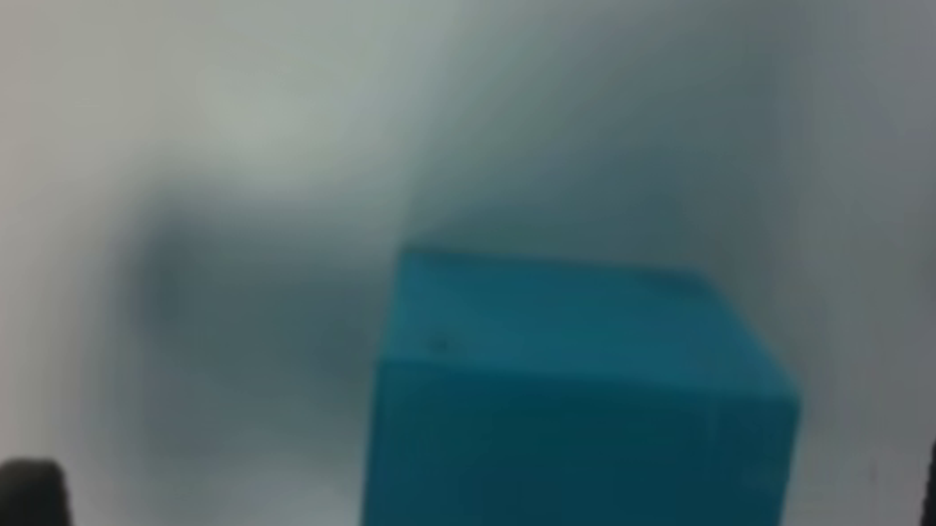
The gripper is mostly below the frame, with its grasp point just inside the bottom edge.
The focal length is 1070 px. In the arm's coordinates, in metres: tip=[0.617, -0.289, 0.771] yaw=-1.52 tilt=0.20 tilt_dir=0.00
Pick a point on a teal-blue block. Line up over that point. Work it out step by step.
Teal-blue block: at (571, 455)
Spot straight below the gripper: (485, 507)
Error right in the picture ≈ 0.007 m
Error up in the picture ≈ 0.014 m
Picture right, in the arm's axes = (cos(yaw), sin(yaw)) = (cos(-1.52), sin(-1.52)) = (0.051, -0.999)
Picture up, in the arm's axes = (-sin(yaw), cos(yaw)) = (0.999, 0.051)
Move = error right · picture right + error up · picture up = 0.007 · (0.051, -0.999) + 0.014 · (0.999, 0.051) = (0.014, -0.006) m
New position = tip + move = (0.617, -0.289) + (0.014, -0.006) = (0.631, -0.295) m
Length of the move = √(0.014² + (-0.006)²) = 0.015 m
Lined up before moving (within 0.02 m)? 0.015 < 0.02, so yes
